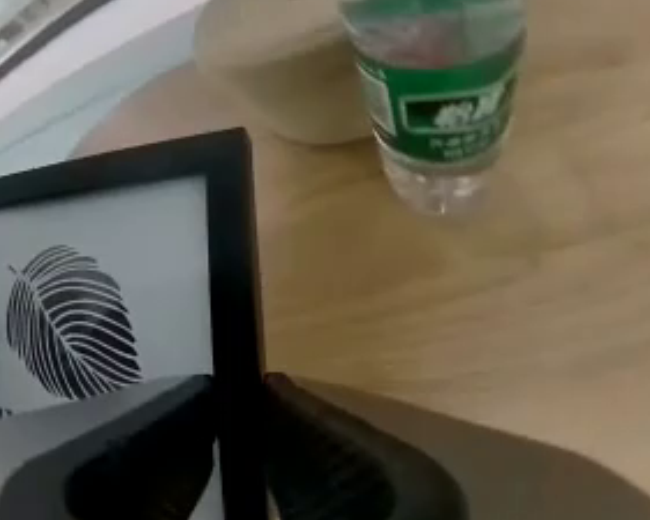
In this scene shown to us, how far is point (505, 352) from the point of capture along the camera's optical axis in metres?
0.21

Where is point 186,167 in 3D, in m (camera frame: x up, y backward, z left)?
(0.031, -0.110, 0.047)

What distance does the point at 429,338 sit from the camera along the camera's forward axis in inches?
9.05

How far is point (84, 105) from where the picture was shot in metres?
0.70

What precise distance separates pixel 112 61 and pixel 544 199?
83.4cm

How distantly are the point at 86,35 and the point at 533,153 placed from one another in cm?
102.5

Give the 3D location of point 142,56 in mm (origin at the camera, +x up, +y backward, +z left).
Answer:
(442, -608, 385)

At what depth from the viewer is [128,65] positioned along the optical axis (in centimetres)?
62.4

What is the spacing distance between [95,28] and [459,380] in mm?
1055

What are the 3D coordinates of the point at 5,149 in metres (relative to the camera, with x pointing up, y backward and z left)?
(0.336, -0.805, 1.035)

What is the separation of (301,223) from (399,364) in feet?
0.41

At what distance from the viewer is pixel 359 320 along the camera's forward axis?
0.24m

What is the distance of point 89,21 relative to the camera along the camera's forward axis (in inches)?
28.02

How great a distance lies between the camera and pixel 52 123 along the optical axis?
751 mm

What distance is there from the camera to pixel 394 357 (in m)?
0.23

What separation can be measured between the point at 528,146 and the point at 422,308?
0.14m

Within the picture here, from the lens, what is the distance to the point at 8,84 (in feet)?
2.50
